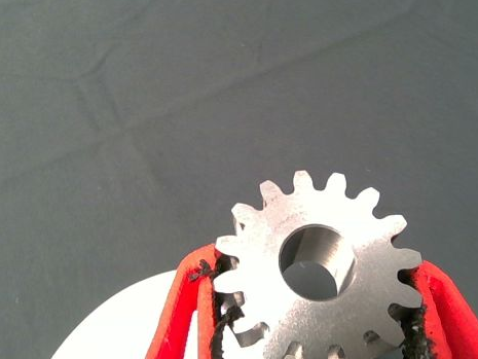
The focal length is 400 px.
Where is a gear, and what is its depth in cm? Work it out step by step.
Pixel: (327, 228)
Edges: (241, 308), (390, 244)
Size in the image = √((390 - 241)² + (308 - 244)²) = 162 px
True size ≈ 3.3 cm
Depth = focal length × true size / size in the image = 400 × 3.3 / 162 = 8.1 cm
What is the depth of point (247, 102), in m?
0.24
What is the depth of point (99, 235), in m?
0.20
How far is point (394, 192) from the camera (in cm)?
21.9
